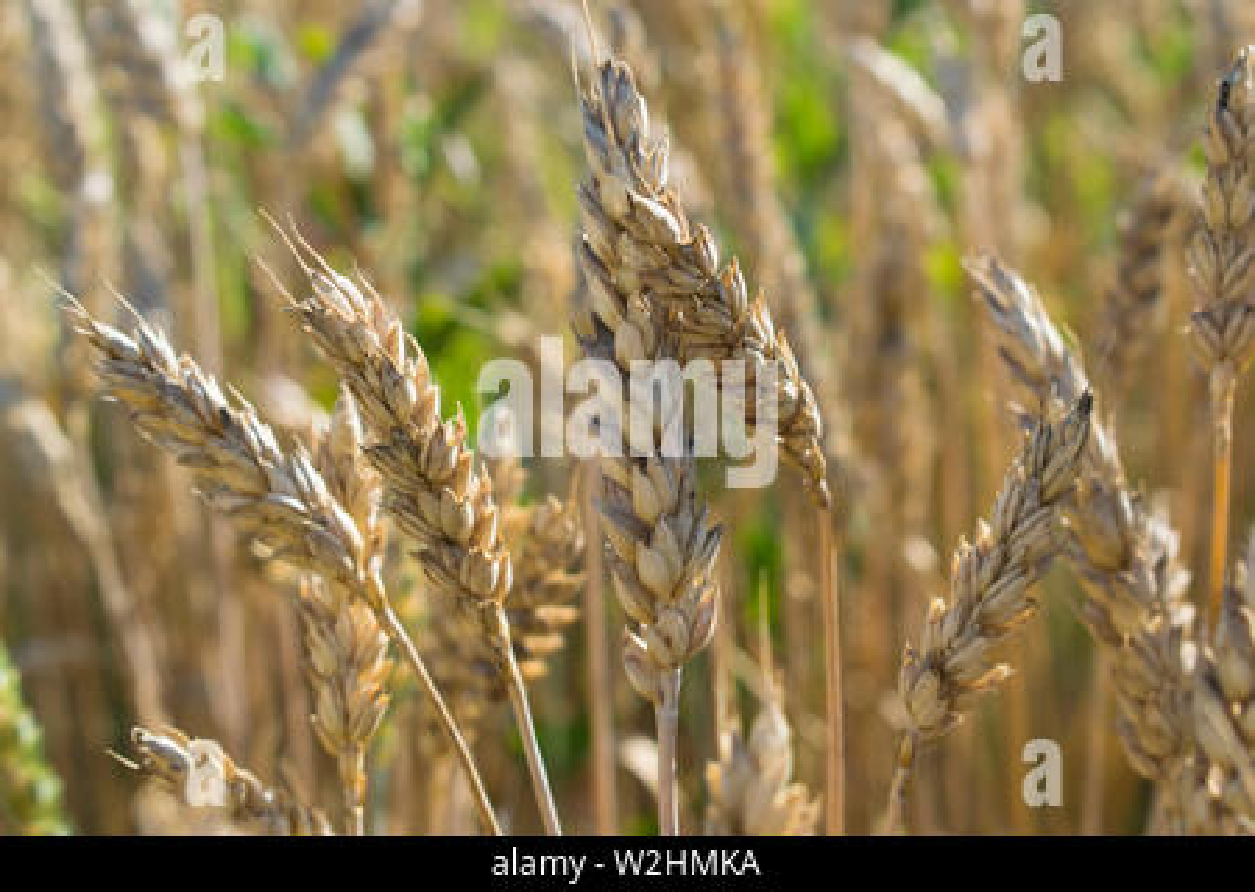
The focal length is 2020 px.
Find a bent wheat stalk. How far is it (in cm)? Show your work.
Pixel: (422, 469)
Edges: (294, 235), (556, 832)
Size in pixels = sqrt((556 - 294)^2 + (832 - 235)^2) = 652 px
Physical size ≈ 12.7 cm
Depth = focal length * physical size / size in pixels = 2020 * 12.7 / 652 = 39.3 cm
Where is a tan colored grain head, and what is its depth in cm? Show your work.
Pixel: (221, 784)
Edges: (132, 740), (330, 834)
Size in pixels = sqrt((330 - 132)^2 + (834 - 740)^2) = 219 px
Physical size ≈ 4.6 cm
Depth = focal length * physical size / size in pixels = 2020 * 4.6 / 219 = 42.4 cm
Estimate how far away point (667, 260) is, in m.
0.380
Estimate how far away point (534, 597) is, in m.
0.489
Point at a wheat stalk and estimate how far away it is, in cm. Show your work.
Pixel: (698, 316)
Edges: (598, 71), (838, 829)
Size in pixels = sqrt((838 - 598)^2 + (829 - 71)^2) = 795 px
Physical size ≈ 15.0 cm
Depth = focal length * physical size / size in pixels = 2020 * 15.0 / 795 = 38.1 cm
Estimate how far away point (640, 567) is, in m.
0.389
